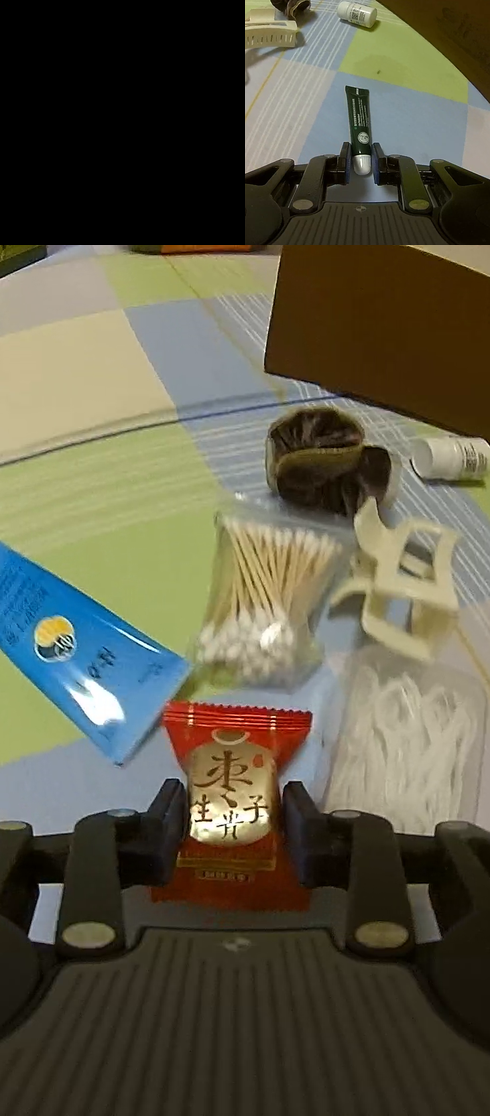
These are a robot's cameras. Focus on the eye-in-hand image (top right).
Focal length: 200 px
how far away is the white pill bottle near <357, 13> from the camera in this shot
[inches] About 8.9 inches.
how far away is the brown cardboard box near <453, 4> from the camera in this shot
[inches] About 6.4 inches.
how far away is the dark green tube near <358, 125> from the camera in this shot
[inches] About 6.0 inches.
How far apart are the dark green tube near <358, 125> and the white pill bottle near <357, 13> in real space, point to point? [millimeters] About 146 millimeters.
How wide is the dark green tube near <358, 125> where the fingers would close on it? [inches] About 0.7 inches.
